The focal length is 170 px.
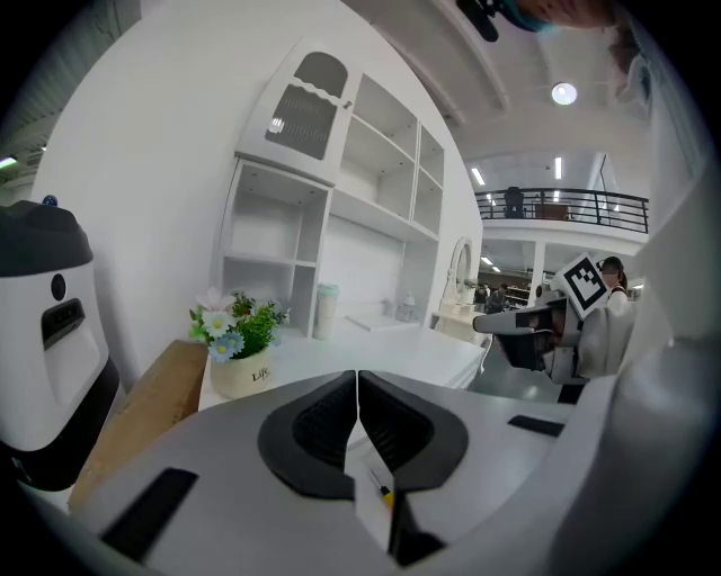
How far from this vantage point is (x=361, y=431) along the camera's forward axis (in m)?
0.23

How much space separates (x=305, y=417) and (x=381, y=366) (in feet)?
1.45

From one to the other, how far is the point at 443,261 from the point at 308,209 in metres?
1.33

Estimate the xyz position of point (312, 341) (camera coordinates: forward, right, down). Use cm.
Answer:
(53.8, -14.8, 17.3)

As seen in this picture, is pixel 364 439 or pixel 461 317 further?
pixel 461 317

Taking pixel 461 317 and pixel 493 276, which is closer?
pixel 461 317

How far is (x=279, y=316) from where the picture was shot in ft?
1.08

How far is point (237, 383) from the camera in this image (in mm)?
234

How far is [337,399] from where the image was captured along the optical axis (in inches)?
3.17

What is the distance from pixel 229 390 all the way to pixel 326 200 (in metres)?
0.54

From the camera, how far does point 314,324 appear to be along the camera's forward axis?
56.0 centimetres

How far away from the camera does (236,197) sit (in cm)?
37.2

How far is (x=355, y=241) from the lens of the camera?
33.72 inches

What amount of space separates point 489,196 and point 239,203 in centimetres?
526.0

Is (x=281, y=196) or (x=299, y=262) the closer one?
(x=299, y=262)

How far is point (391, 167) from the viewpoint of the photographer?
0.76 meters

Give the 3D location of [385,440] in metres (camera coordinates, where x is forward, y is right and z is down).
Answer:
(0.073, 0.015, 0.081)
